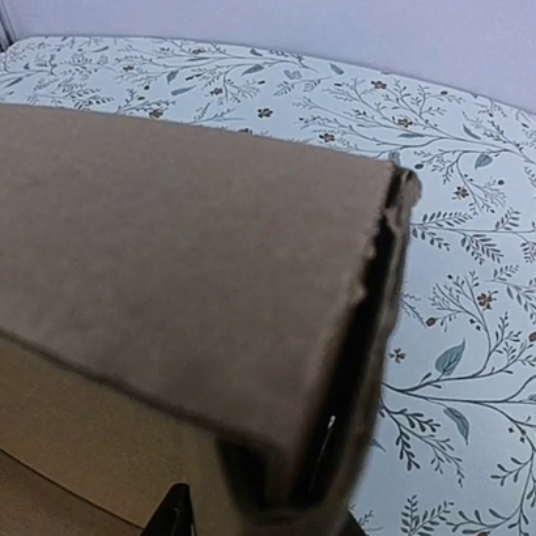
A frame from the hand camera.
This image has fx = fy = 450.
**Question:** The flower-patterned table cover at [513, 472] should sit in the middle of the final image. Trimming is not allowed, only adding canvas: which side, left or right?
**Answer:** right

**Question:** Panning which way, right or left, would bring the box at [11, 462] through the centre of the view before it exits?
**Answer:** left

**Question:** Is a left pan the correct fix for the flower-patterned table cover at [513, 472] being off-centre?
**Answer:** no

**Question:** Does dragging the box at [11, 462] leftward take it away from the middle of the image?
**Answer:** yes

